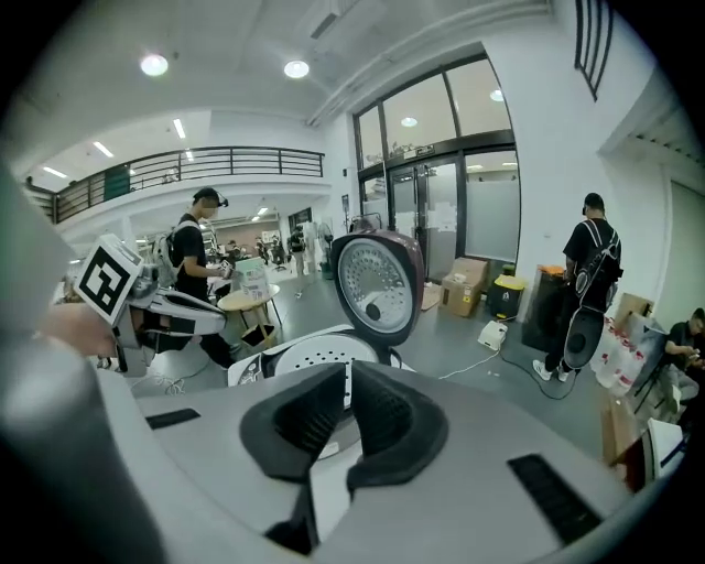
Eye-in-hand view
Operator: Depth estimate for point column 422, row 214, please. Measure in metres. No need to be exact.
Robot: ~3.0 metres
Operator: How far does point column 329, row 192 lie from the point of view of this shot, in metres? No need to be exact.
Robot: ~4.6 metres
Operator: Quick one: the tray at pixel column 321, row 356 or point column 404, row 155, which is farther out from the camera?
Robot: point column 404, row 155
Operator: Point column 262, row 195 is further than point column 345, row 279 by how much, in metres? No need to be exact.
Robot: ~3.2 metres
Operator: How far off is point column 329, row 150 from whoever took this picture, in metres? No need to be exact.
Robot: ~4.1 metres
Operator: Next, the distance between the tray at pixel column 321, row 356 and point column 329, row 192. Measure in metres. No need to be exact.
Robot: ~5.0 metres
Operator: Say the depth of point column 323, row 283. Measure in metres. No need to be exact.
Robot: ~3.9 metres
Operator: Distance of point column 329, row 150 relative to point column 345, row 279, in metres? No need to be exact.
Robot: ~5.2 metres
